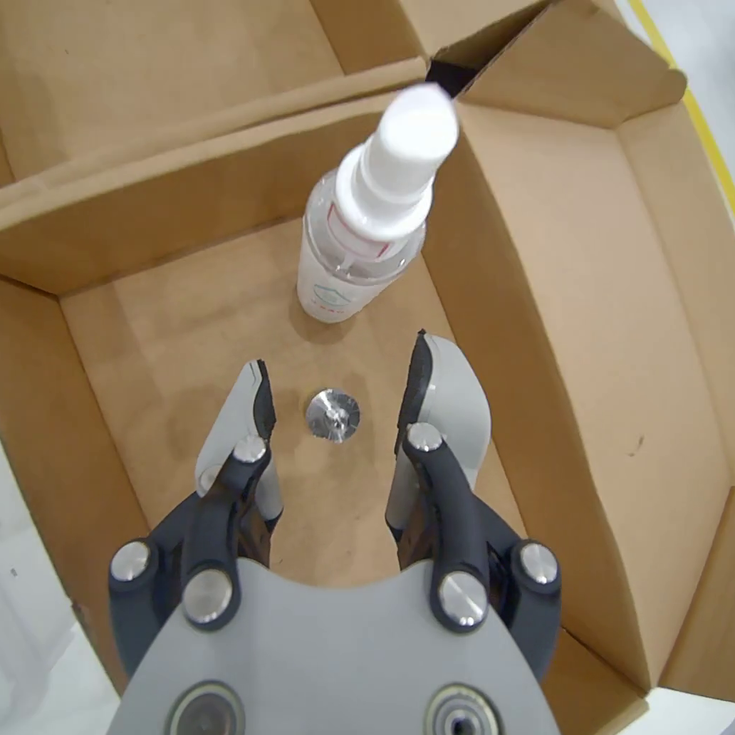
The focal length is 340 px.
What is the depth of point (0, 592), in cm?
9.0
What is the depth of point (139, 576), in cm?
6.4
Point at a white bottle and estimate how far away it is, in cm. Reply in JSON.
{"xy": [364, 223], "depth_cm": 8.7}
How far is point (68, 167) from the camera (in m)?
0.122
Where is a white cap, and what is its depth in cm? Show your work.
Position in the image: (386, 179)
Edge pixels: (351, 228), (453, 107)
Apparent size = sqrt((453 - 351)^2 + (228 - 107)^2) = 158 px
True size: about 3.5 cm
Distance from the camera = focal length * true size / apparent size = 340 * 3.5 / 158 = 7.5 cm
